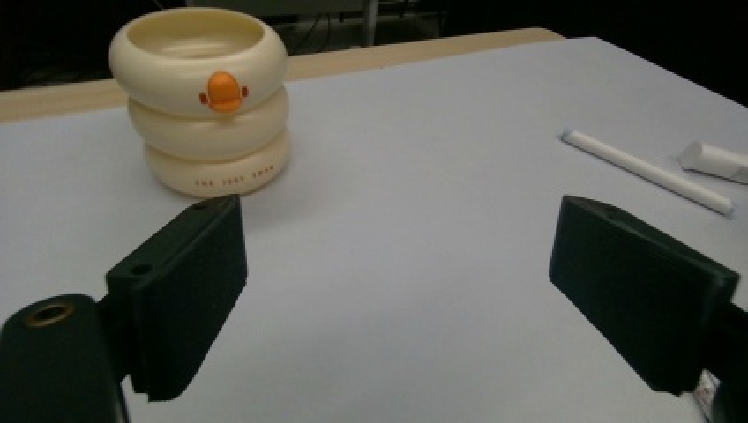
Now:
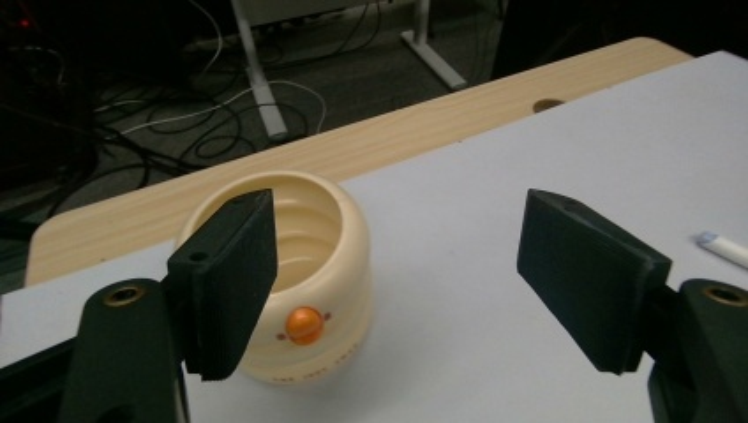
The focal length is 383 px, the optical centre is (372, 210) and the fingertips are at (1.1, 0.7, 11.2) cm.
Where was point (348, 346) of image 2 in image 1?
[266, 165]
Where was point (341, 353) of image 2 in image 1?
[259, 168]
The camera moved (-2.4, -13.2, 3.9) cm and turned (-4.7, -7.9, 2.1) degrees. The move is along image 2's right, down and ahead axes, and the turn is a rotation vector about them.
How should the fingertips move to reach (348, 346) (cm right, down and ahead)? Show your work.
Same point in image 1: (266, 165)
Lens distortion: small
With the camera's turn undone = (266, 165) rotated by (4.7, 7.9, -2.1) degrees = (318, 137)
Shift in y = 137 - 346 = -209 px
Pixels from centre = 137 - 210 = -73 px
Depth = (focal length × move down - pixels from centre × move ahead) / shift = (383 × (-13.2) - (-73) × 3.9) / (-209) = (-5055.6 - (-284.7)) / (-209) = -4770.9 / (-209) = 22.8 cm
Right of the camera = (x - centre x) × depth / focal length = (348 - 372) × 22.8 / 383 = -1.4 cm
Down from the camera = (y - centre y) × depth / focal length = (346 - 210) × 22.8 / 383 = 8.1 cm
From the fingertips = (right, down, depth) - fingertips = (-1.4, 8.1, 22.8) - (1.1, 0.7, 11.2) = (-2.5, 7.4, 11.6) cm
Would the fingertips close on that exact spot? no
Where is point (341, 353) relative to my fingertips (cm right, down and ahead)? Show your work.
Same point in image 1: (259, 168)
Lens distortion: small
With the camera's turn undone = (259, 168) rotated by (4.7, 7.9, -2.1) degrees = (312, 141)
Shift in y = 141 - 353 = -212 px
Pixels from centre = 141 - 210 = -69 px
Depth = (focal length × move down - pixels from centre × move ahead) / shift = (383 × (-13.2) - (-69) × 3.9) / (-212) = (-5055.6 - (-269.1)) / (-212) = -4786.5 / (-212) = 22.6 cm
Right of the camera = (x - centre x) × depth / focal length = (341 - 372) × 22.6 / 383 = -1.8 cm
Down from the camera = (y - centre y) × depth / focal length = (353 - 210) × 22.6 / 383 = 8.4 cm
From the fingertips = (right, down, depth) - fingertips = (-1.8, 8.4, 22.6) - (1.1, 0.7, 11.2) = (-2.9, 7.7, 11.4) cm
Would the fingertips close on that exact spot? no
